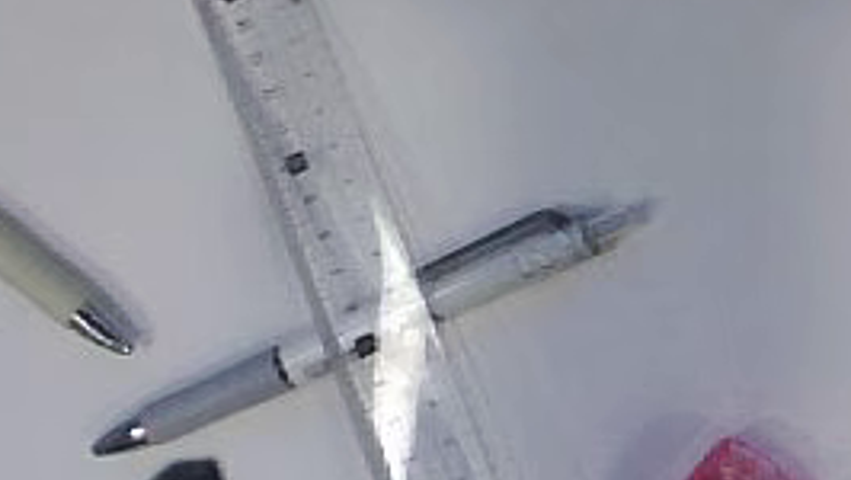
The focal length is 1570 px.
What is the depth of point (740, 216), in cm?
38.2
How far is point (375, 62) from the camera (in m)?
0.399
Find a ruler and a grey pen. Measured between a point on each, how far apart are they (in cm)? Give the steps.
Ruler: pixel (404, 392), depth ≈ 39.0 cm
Grey pen: pixel (545, 244), depth ≈ 38.1 cm
Gap across the image ≈ 5.1 cm
Depth gap = 39.0 - 38.1 = 0.9 cm
Straight-line distance = sqrt(gap across the image^2 + depth gap^2) = sqrt(5.1^2 + 0.9^2) = 5.2 cm
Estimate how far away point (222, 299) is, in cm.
40.2
